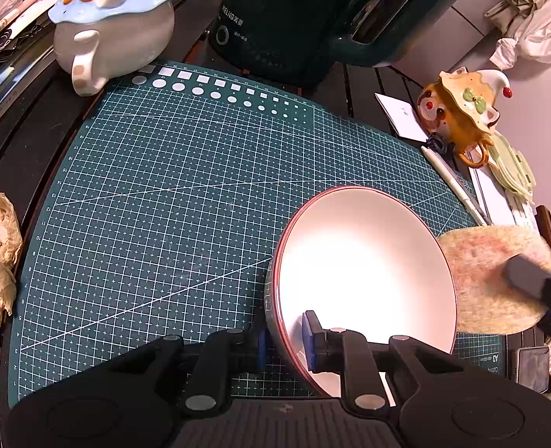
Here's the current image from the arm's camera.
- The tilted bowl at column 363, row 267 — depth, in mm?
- Roughly 171 millimeters.
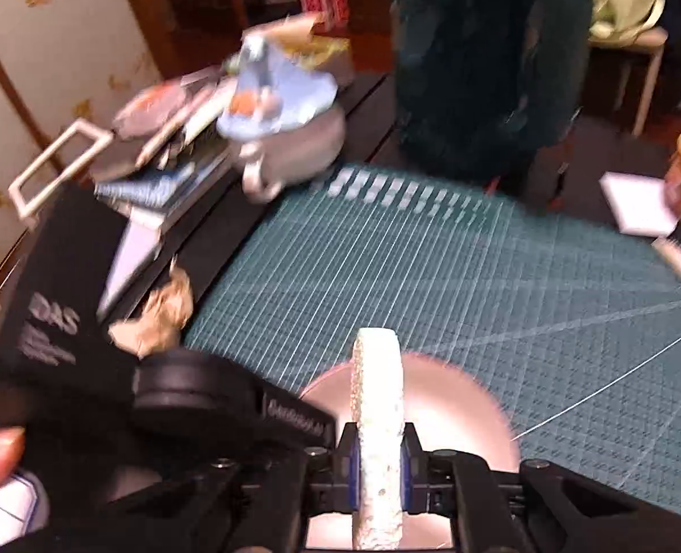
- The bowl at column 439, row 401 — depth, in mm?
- Roughly 194 millimeters.
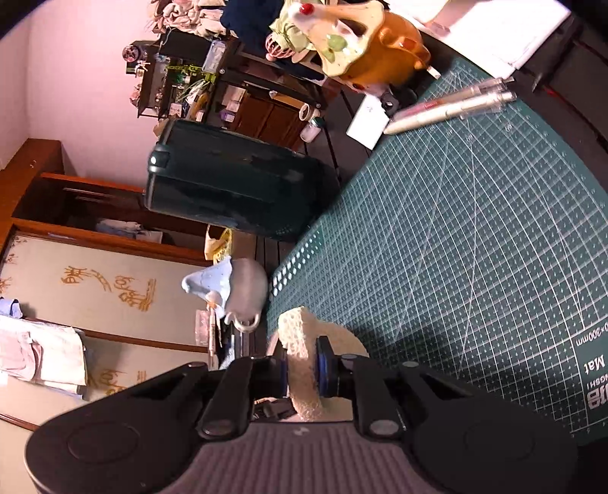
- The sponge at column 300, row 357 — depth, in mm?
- Roughly 115 millimeters.
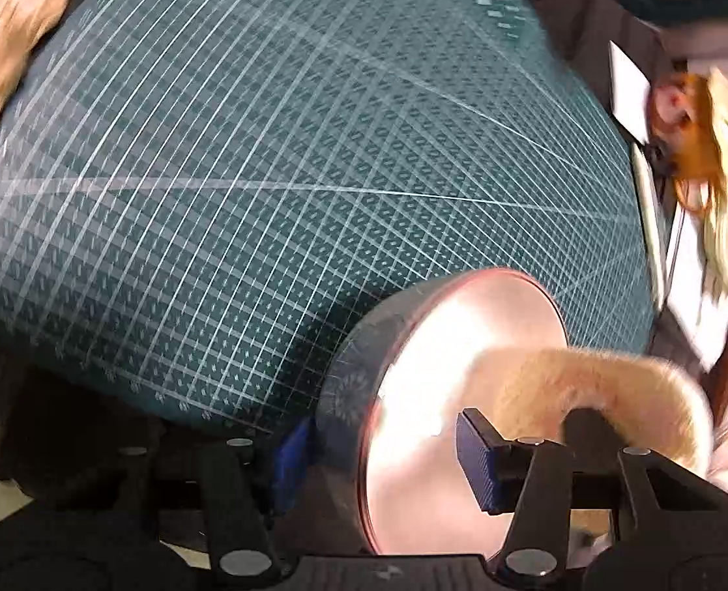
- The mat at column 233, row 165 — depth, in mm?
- Roughly 188 millimeters.
